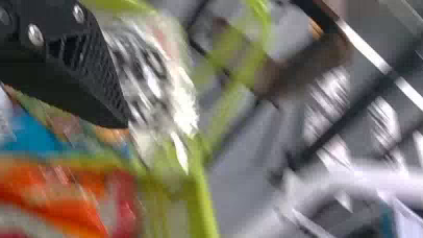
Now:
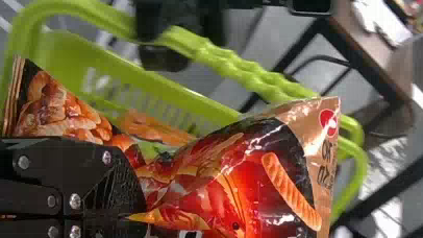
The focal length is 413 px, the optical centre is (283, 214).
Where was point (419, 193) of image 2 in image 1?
[363, 135]
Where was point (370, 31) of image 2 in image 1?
out of view
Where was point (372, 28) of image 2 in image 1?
out of view
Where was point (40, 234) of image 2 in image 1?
on the gripper
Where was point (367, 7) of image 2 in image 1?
out of view
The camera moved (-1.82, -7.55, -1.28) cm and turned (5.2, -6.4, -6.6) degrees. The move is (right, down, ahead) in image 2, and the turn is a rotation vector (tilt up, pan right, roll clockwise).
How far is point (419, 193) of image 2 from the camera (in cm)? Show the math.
Same point in image 1: (363, 135)
Lens distortion: small
With the camera's turn undone = (363, 135) rotated by (-5.2, 6.4, 6.6) degrees = (417, 184)
Parallax in y = 184 - 193 = -9 px, too small to triangulate
Estimated depth ≈ 334.6 cm
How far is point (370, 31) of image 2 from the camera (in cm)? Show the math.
Same point in image 1: out of view, so can't triangulate
Estimated depth ≈ 120.2 cm
